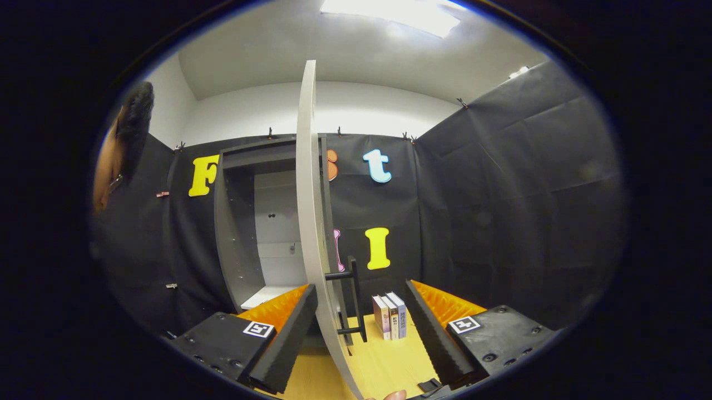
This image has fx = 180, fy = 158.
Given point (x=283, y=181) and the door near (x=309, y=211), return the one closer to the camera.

door near (x=309, y=211)

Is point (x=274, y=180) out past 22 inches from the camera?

yes

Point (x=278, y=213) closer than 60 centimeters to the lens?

no

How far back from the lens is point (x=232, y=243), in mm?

494

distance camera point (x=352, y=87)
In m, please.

1.602

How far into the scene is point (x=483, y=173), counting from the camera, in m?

0.710

